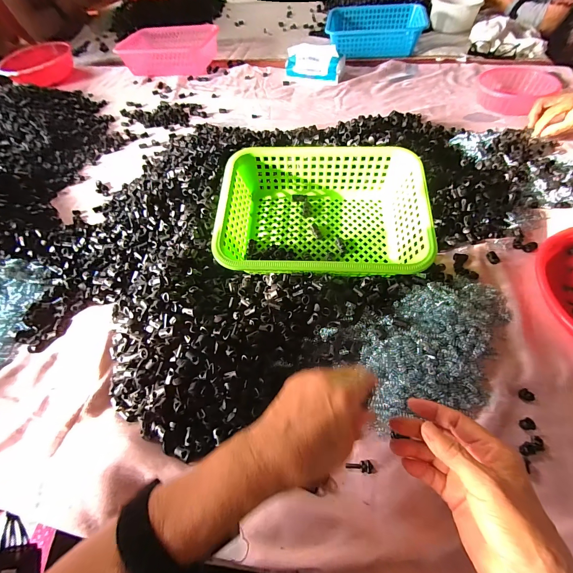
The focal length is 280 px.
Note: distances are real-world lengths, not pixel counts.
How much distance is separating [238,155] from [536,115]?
0.635m

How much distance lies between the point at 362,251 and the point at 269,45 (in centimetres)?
101.5

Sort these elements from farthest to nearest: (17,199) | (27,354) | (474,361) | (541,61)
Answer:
(541,61) > (17,199) > (27,354) > (474,361)

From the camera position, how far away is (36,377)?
405mm

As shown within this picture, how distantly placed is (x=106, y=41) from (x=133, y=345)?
1476mm

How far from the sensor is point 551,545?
0.187 m

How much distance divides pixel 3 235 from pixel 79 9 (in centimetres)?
137.4

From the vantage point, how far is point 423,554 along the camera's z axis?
0.263 meters

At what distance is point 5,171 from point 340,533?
0.916 metres

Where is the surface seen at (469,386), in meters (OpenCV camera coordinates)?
(0.222, 0.122, 0.346)

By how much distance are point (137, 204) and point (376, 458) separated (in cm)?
53.3

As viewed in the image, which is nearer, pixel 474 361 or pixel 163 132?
pixel 474 361

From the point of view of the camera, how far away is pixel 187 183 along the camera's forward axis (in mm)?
496

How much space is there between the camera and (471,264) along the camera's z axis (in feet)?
1.487

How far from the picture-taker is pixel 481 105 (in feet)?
2.352

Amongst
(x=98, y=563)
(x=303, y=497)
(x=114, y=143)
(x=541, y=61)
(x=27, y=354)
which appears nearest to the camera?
(x=98, y=563)

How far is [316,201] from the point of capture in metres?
0.507

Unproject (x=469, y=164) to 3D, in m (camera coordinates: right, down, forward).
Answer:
(0.360, -0.239, 0.558)

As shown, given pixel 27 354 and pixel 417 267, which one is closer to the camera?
pixel 417 267

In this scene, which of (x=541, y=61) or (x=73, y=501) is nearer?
(x=73, y=501)

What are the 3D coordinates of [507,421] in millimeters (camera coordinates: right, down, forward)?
(259, 158, 333)

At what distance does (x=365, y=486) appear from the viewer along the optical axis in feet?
0.998

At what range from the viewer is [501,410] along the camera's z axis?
337 mm
